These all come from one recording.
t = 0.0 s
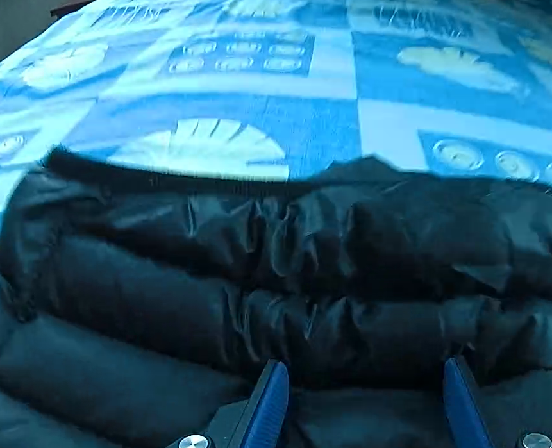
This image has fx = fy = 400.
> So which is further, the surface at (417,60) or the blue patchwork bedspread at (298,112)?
Farther: the surface at (417,60)
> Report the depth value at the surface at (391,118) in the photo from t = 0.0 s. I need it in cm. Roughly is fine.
Roughly 31 cm from the viewpoint.
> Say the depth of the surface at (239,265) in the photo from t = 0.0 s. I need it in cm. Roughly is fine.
The surface at (239,265) in the photo from t = 0.0 s sits about 15 cm away.
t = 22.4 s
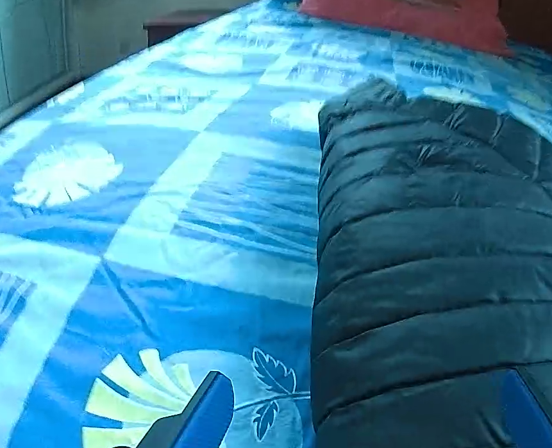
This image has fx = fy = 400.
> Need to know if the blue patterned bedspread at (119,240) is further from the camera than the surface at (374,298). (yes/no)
Yes.
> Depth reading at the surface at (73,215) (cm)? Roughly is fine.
33 cm or so.
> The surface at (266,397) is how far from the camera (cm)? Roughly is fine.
The depth is 21 cm.
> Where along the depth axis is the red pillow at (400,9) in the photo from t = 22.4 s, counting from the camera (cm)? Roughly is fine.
Maybe 121 cm.
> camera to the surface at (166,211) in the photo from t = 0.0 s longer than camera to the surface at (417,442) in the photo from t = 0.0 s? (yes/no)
Yes.
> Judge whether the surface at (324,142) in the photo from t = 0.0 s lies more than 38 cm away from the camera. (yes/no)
No.
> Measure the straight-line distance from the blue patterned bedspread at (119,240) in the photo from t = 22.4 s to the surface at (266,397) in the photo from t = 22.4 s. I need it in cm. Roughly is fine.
They're about 18 cm apart.
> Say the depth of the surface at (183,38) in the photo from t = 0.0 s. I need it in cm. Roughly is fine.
It's roughly 46 cm from the lens.
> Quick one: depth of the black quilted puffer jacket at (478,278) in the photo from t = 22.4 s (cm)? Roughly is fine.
That's 18 cm.
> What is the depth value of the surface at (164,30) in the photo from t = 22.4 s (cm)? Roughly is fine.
160 cm, roughly.
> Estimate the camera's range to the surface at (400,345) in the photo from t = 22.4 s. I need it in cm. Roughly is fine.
Approximately 17 cm.
